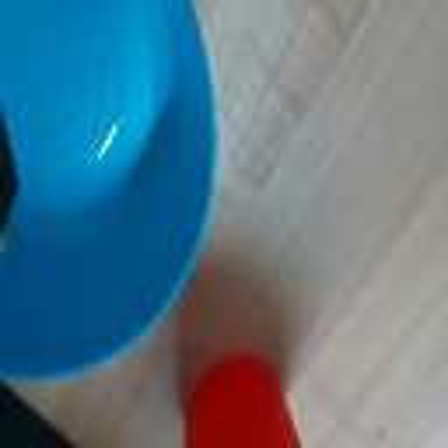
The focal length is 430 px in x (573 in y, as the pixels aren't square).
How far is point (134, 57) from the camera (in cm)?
16.4
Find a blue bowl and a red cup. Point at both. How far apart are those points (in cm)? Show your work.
Blue bowl: at (96, 166), depth ≈ 17.5 cm
Red cup: at (243, 407), depth ≈ 18.8 cm
Gap in the image plane ≈ 9.8 cm
Depth gap = 18.8 − 17.5 = 1.3 cm
Distance = √(gap in the image plane² + depth gap²) = √(9.8² + 1.3²) = 9.9 cm
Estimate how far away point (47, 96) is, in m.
0.165
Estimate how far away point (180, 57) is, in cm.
15.0
